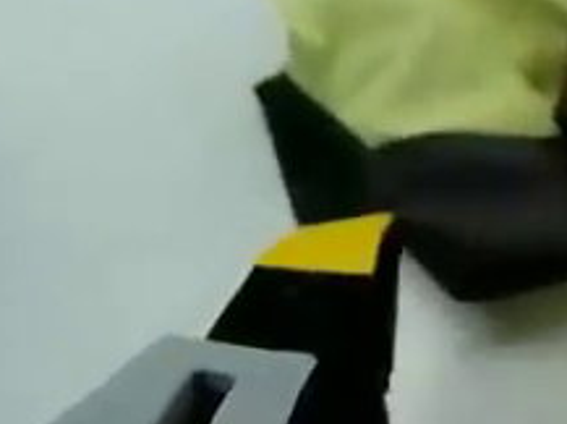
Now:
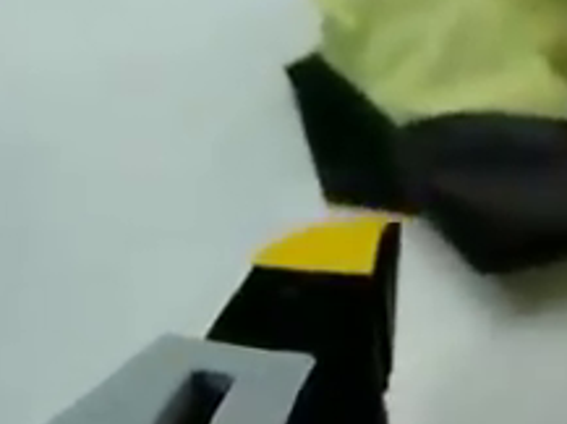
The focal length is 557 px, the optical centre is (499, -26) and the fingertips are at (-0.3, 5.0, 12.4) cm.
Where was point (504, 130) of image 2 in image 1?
[479, 150]
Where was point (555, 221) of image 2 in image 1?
[536, 240]
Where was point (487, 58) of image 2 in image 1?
[461, 75]
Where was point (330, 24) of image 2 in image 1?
[297, 42]
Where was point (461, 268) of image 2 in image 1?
[438, 294]
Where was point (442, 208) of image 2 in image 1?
[415, 234]
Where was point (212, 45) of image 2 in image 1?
[183, 63]
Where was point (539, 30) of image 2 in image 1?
[515, 43]
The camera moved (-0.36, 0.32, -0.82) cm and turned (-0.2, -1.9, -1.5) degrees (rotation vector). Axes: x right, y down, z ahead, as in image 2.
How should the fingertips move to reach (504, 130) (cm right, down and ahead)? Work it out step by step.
In image 1: (479, 150)
Lens distortion: too large to triangulate
Depth ≈ 18.1 cm
Right of the camera = (x − centre x) × depth / focal length = (504 − 499) × 18.1 / 557 = 0.2 cm
Down from the camera = (y − centre y) × depth / focal length = (130 − (-26)) × 18.1 / 557 = 5.1 cm
Offset = (right, down, depth) − fingertips = (0.2, 5.1, 18.1) − (-0.3, 5.0, 12.4) = (0.5, 0.1, 5.7) cm
Between the fingers? no
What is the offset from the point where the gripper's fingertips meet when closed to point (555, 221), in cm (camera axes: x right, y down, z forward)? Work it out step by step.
In image 1: (536, 240)
Lens distortion: too large to triangulate
Depth ≈ 15.2 cm
Right of the camera ≈ 1.6 cm
Down from the camera ≈ 7.2 cm
Offset = (right, down, depth) − fingertips = (1.6, 7.2, 15.2) − (-0.3, 5.0, 12.4) = (1.9, 2.2, 2.8) cm
Between the fingers? no
